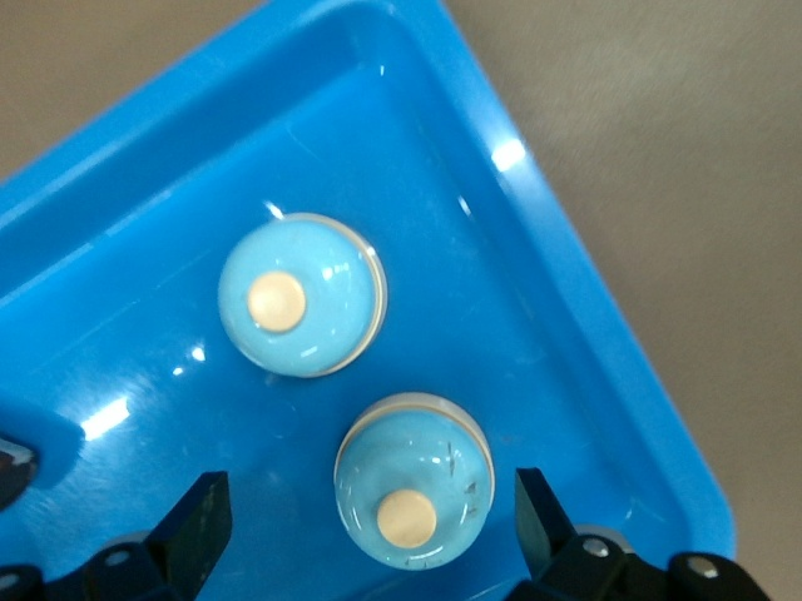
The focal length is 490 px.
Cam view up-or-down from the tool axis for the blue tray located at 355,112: up
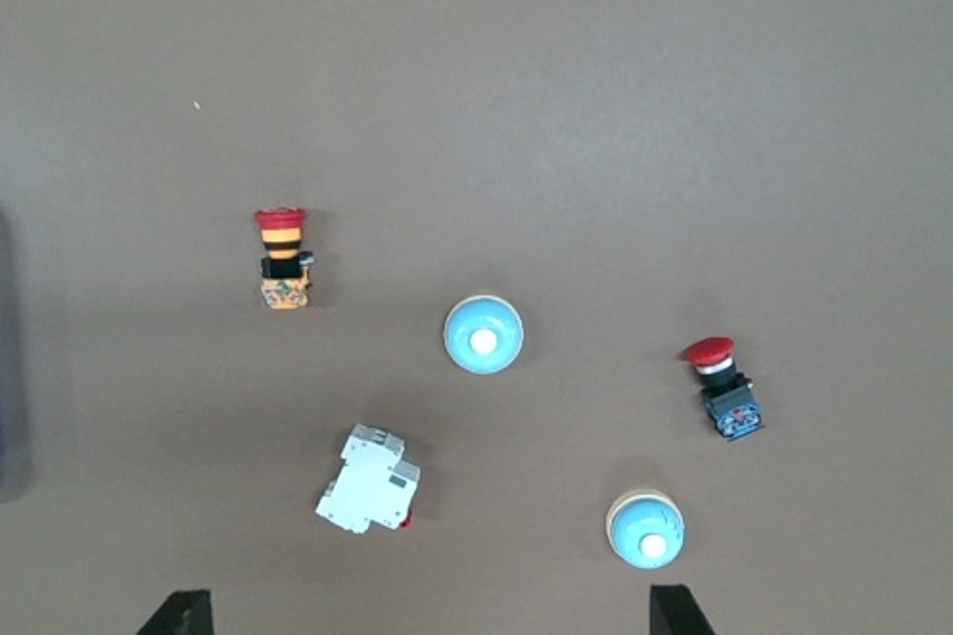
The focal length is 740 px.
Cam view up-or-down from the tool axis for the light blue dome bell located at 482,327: up
